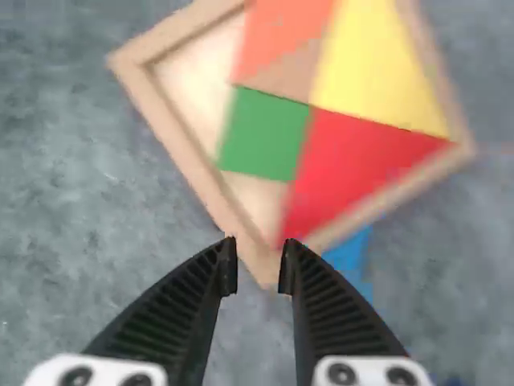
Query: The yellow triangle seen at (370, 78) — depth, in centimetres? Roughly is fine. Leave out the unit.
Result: 16
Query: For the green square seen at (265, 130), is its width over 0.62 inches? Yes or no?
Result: yes
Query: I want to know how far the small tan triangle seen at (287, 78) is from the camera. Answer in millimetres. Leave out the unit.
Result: 158
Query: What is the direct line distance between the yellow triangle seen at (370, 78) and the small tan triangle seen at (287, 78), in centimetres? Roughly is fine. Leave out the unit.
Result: 4
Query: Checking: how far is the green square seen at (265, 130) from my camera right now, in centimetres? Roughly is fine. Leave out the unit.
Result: 16
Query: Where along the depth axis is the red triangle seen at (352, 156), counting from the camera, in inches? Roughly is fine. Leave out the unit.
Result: 7
